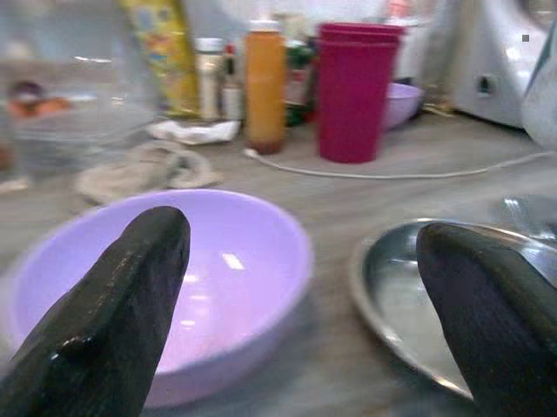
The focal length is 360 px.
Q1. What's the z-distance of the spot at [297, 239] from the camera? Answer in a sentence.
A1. The depth is 20.2 cm.

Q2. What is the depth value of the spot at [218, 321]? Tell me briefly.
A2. Approximately 21.3 cm.

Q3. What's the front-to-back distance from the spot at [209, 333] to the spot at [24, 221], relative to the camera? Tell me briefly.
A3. Roughly 12.7 cm.

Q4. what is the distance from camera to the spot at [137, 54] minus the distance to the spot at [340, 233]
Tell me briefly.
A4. Around 25.8 cm deeper.

